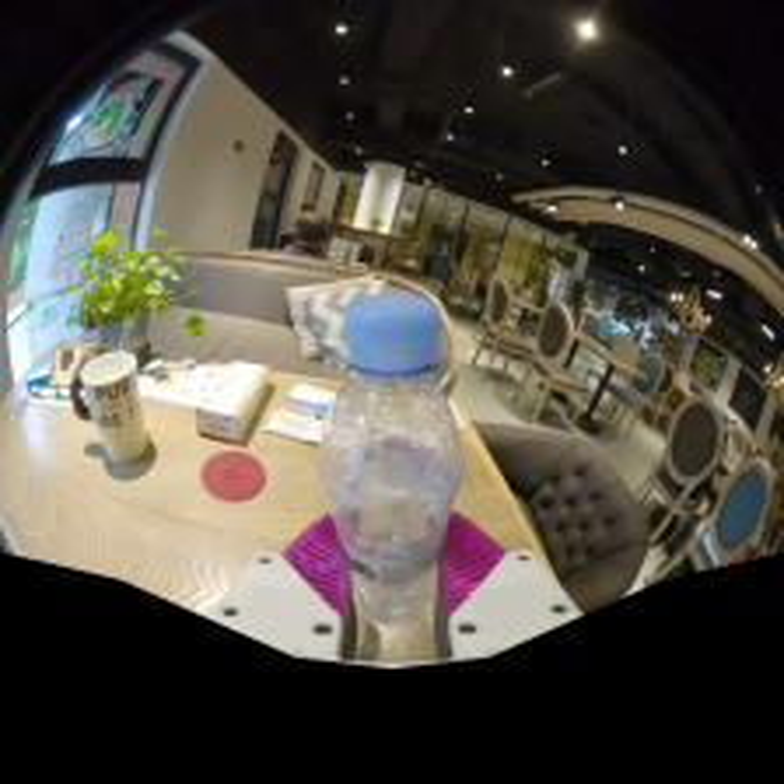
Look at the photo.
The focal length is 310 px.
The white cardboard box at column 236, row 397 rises 5.3 cm from the work surface.
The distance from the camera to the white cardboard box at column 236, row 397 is 41.0 cm.
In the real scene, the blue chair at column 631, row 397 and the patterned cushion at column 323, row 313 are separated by 307.9 cm, point to point.
